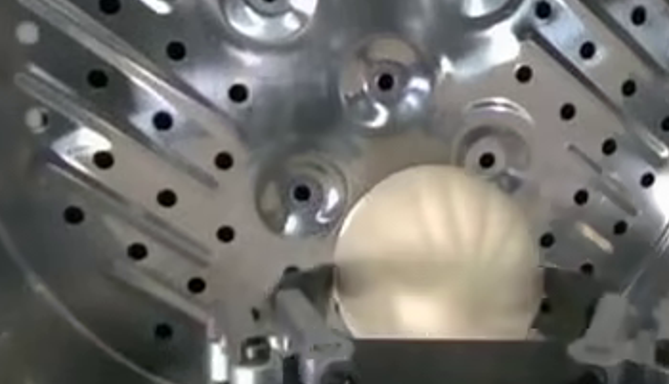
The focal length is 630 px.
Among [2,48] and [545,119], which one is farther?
[545,119]

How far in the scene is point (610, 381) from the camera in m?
0.144

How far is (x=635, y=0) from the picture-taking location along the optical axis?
8.73 inches

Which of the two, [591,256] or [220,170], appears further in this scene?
[591,256]

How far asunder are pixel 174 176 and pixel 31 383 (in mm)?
75

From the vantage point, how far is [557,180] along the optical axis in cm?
24.3

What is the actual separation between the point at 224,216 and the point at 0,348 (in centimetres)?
7.6

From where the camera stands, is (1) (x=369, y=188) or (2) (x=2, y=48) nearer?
(2) (x=2, y=48)

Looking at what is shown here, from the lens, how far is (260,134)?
8.86 inches

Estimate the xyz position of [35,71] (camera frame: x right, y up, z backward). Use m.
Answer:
(-0.096, 0.039, -0.212)

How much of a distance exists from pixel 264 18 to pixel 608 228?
0.532 feet

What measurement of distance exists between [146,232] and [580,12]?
17.8 centimetres

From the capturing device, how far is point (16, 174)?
219 millimetres

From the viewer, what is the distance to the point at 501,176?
239 millimetres

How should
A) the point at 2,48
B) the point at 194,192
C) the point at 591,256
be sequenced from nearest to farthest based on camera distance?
the point at 2,48 → the point at 194,192 → the point at 591,256

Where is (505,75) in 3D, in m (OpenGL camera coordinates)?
(0.064, 0.044, -0.226)

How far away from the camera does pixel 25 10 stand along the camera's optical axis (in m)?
0.204

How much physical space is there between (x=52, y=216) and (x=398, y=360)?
0.442 ft

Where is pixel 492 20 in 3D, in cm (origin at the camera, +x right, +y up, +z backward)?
(5.7, 6.2, -21.8)

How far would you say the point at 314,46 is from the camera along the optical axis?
0.708 feet

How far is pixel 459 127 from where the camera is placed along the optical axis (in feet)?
0.759

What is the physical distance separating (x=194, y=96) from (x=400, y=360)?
114 millimetres

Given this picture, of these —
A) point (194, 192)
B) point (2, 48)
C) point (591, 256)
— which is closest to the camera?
point (2, 48)
